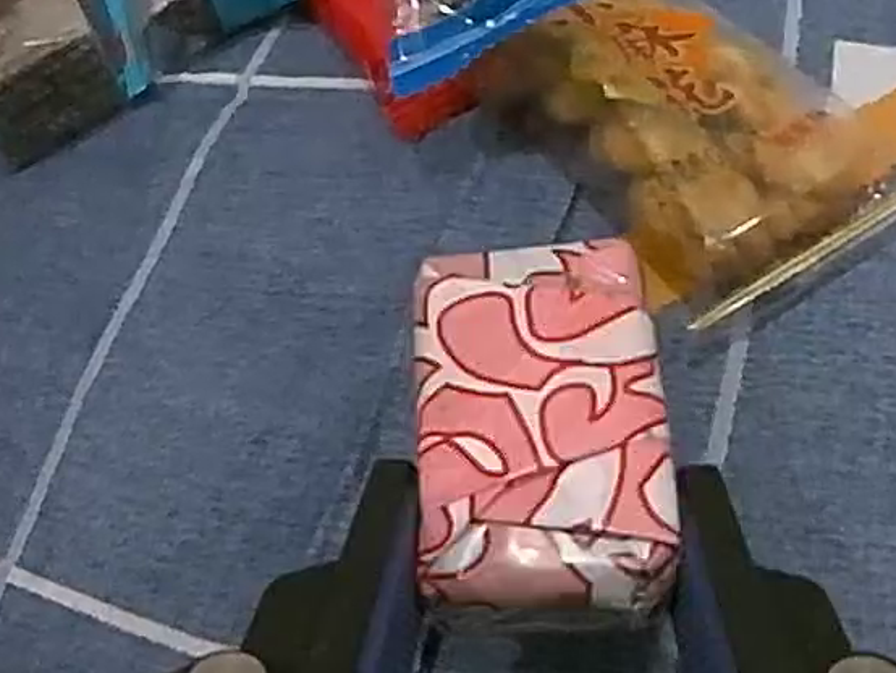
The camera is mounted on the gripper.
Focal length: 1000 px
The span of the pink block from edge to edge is 30 millimeters.
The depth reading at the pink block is 112 millimeters.
